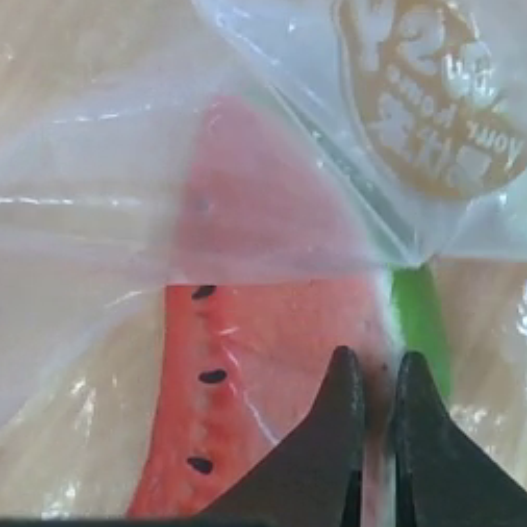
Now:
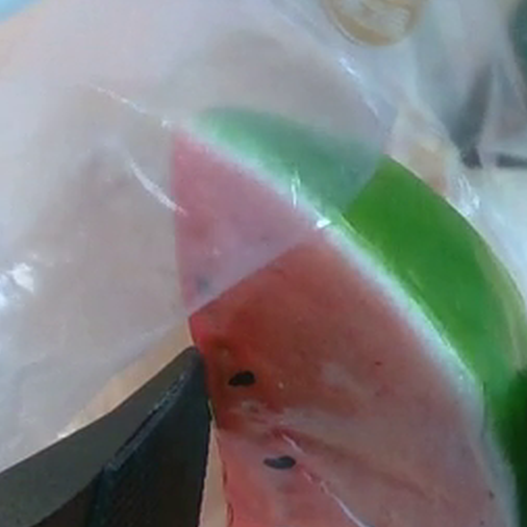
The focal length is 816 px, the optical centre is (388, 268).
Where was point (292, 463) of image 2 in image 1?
moved
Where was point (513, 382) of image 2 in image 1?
moved
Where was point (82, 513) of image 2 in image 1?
on the gripper
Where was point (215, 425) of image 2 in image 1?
on the gripper
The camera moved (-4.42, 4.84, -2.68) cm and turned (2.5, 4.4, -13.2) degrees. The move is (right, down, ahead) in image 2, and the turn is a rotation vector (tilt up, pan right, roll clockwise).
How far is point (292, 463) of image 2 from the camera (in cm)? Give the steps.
Match in image 1: it moved, so can't triangulate
Depth ~ 13.8 cm
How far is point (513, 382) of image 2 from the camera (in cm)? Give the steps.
Match in image 1: it moved, so can't triangulate
Depth ~ 12.3 cm
